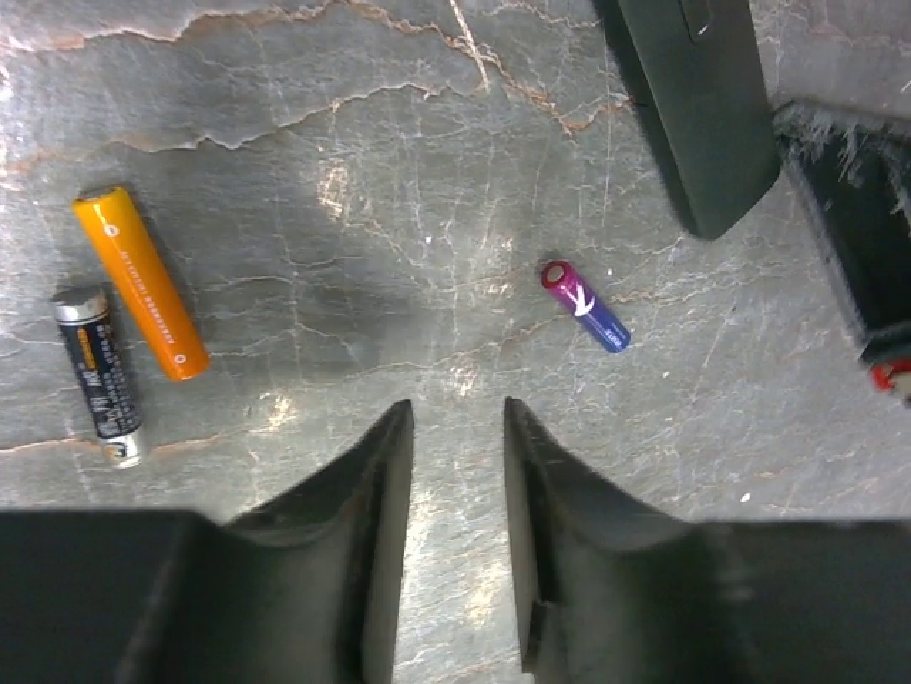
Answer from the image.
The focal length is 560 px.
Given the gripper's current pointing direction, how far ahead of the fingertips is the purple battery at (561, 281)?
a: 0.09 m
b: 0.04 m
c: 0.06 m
b: 0.04 m
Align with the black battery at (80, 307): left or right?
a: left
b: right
a: left
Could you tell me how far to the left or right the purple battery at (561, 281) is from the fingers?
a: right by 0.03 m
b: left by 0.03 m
a: right by 0.03 m
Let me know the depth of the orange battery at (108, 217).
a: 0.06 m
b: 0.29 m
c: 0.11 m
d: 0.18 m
c: 0.11 m
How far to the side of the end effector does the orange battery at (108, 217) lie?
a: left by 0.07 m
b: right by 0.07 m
a: left by 0.07 m
